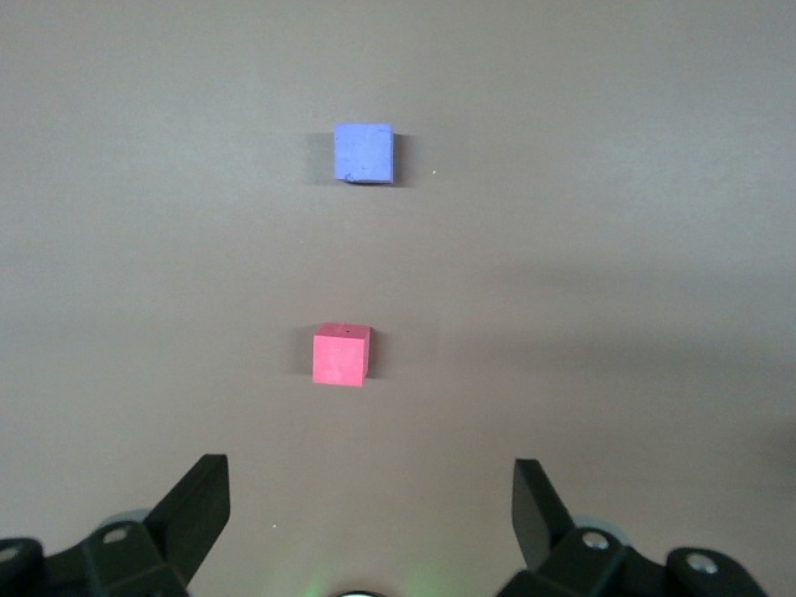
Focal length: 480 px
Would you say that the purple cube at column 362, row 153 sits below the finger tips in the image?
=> No
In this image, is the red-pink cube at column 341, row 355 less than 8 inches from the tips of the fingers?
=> No
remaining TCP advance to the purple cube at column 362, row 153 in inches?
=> 14.7 inches
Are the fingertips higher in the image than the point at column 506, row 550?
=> Yes
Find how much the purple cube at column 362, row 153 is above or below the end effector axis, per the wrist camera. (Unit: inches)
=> 7.6 inches up
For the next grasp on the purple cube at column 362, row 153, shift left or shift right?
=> Left
